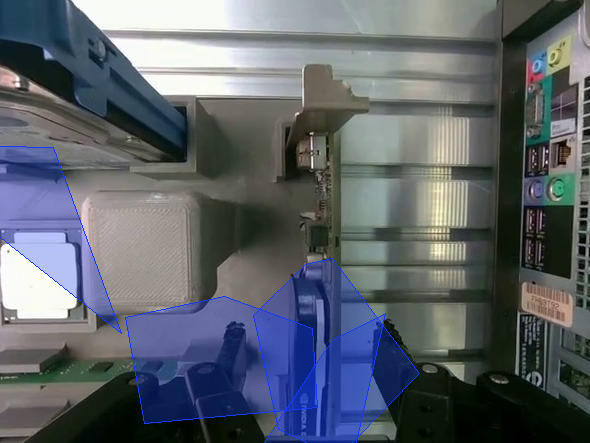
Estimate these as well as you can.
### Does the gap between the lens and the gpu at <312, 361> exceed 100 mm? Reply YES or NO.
YES

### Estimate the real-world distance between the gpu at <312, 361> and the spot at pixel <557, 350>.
161 mm

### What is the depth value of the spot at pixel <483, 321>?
234 mm

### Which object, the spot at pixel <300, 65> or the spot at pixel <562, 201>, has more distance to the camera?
the spot at pixel <300, 65>

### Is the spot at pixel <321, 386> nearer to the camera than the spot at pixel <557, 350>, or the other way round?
the spot at pixel <321, 386>

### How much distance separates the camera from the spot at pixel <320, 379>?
149 mm

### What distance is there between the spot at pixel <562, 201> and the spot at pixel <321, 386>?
152 mm

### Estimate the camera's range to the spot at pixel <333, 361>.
153 mm

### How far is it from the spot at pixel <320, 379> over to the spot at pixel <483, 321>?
140 mm

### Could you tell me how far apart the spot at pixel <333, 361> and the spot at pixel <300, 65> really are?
171 mm

